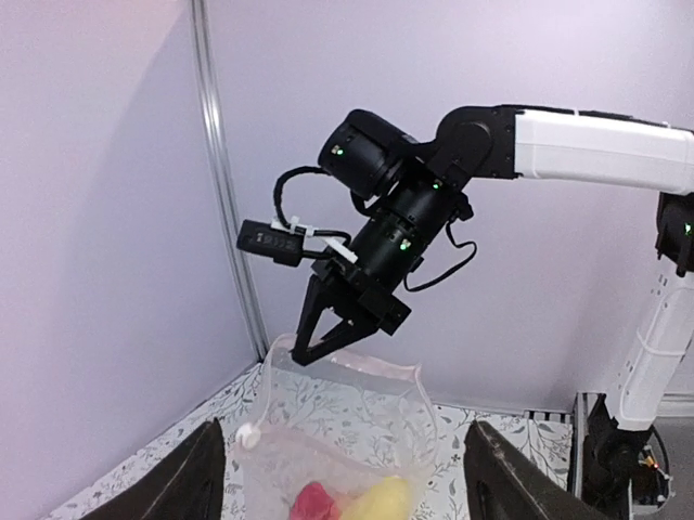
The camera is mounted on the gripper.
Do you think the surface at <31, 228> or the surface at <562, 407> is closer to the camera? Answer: surface at <31, 228>
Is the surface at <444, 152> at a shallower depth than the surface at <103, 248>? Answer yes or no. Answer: yes
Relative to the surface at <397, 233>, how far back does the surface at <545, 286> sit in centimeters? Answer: 24.0
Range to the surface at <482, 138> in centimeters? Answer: 26.5
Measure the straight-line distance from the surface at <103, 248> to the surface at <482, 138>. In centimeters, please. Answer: 61.5
